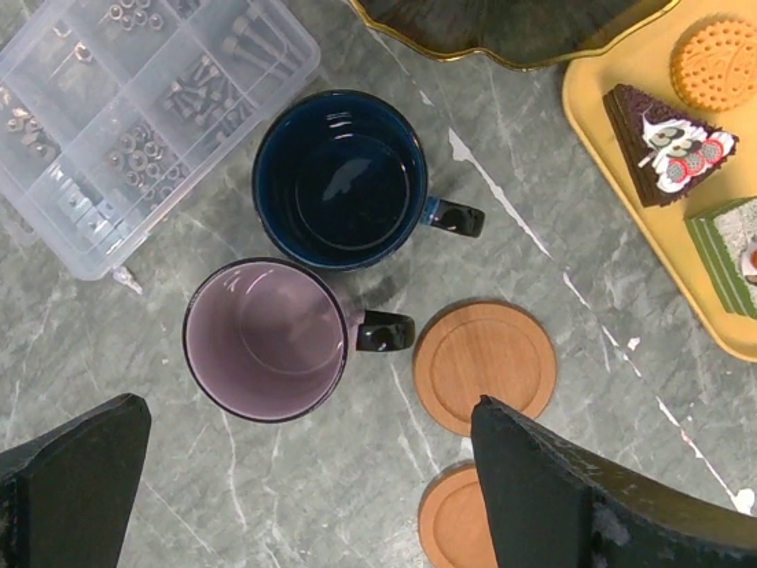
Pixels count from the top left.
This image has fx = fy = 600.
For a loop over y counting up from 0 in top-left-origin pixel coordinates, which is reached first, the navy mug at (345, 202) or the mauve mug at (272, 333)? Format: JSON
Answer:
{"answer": "the navy mug"}
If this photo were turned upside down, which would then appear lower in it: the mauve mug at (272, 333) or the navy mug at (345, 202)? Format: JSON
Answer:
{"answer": "the navy mug"}
